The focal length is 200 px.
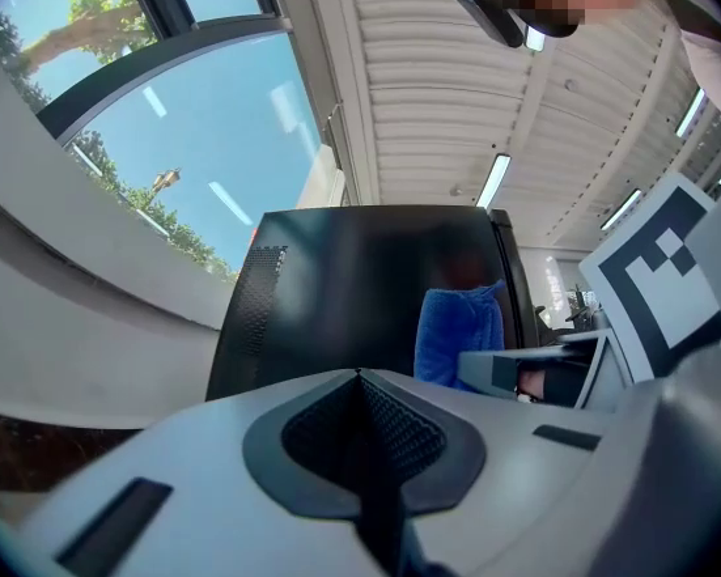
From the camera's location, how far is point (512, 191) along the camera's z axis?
2634mm

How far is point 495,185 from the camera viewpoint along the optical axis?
220.7 cm

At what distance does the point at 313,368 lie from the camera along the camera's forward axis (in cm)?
19.4

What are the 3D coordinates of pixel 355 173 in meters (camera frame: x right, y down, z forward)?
(-0.066, -1.554, 2.418)

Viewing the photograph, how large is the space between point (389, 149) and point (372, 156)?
1.007 feet

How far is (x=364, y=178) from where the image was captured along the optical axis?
8.263 ft

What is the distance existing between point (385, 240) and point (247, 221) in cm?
103.6

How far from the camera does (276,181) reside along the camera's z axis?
1181 millimetres

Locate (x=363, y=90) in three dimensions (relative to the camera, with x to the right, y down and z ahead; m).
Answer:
(0.040, -2.055, 1.505)

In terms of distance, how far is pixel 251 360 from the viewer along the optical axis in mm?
204

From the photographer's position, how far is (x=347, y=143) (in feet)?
6.50

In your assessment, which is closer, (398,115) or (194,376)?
(194,376)

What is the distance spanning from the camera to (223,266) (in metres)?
0.84

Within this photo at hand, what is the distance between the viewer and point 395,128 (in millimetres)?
2047

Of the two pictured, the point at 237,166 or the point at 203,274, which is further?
the point at 237,166

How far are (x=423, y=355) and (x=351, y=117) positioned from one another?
8.107 feet

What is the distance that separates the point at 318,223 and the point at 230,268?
2.837ft

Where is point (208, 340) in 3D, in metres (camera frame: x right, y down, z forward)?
(-0.311, 0.113, 0.345)

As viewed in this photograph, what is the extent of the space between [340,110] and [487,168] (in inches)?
87.81

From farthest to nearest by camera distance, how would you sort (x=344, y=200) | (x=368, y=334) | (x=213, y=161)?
(x=344, y=200)
(x=213, y=161)
(x=368, y=334)

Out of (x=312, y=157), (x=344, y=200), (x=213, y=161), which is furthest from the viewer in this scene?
(x=344, y=200)

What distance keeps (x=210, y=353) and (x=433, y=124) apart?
2950 mm

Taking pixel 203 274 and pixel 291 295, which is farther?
pixel 203 274
